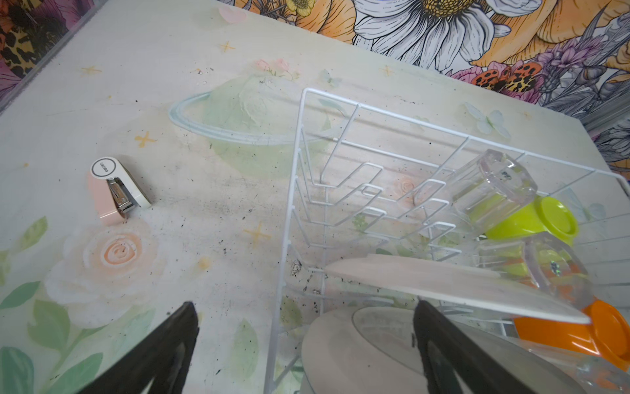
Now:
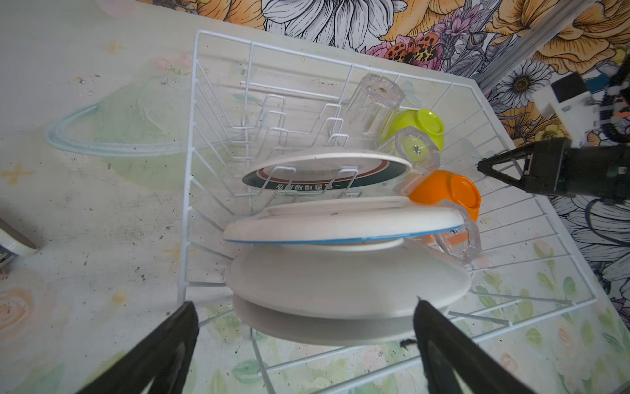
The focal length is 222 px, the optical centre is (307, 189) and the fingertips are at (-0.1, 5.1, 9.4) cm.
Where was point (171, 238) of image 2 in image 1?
[251, 220]
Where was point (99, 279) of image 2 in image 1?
[191, 242]
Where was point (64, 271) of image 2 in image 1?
[166, 228]
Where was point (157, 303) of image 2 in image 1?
[233, 278]
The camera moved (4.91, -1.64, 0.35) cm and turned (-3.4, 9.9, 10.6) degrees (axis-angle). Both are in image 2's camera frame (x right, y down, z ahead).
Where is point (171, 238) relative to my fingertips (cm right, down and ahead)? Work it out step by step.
Same point in image 1: (251, 220)
Lens distortion: small
Corrected for the turn = (251, 220) rotated by (3.4, -9.9, -10.6) degrees = (215, 222)
Disparity in x = 215 - 171 = 44 px
Pixels from centre = 215 - 307 = -92 px
Depth = (focal length × move right - pixels from centre × move ahead) / disparity = (222 × 4.91 - (-92) × 0.35) / 44 = (1090.02 - (-32.2)) / 44 = 1122.22 / 44 = 25.5 cm
Right of the camera ≈ -15.6 cm
Down from the camera ≈ 5.2 cm
Offset = (right, down, depth) - fingertips = (-15.6, 5.2, 25.5) - (-0.1, 5.1, 9.4) = (-15.5, 0.1, 16.1) cm
Between the fingers? no
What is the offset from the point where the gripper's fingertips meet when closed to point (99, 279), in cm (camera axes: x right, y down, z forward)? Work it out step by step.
Same point in image 1: (191, 242)
Lens distortion: small
Corrected for the turn = (191, 242) rotated by (3.4, -9.9, -10.6) degrees = (152, 259)
Disparity in x = 152 - 99 = 53 px
Pixels from centre = 152 - 307 = -155 px
Depth = (focal length × move right - pixels from centre × move ahead) / disparity = (222 × 4.91 - (-155) × 0.35) / 53 = (1090.02 - (-54.25)) / 53 = 1144.27 / 53 = 21.6 cm
Right of the camera ≈ -20.2 cm
Down from the camera ≈ 8.1 cm
Offset = (right, down, depth) - fingertips = (-20.2, 8.1, 21.6) - (-0.1, 5.1, 9.4) = (-20.1, 3.0, 12.2) cm
Between the fingers? no
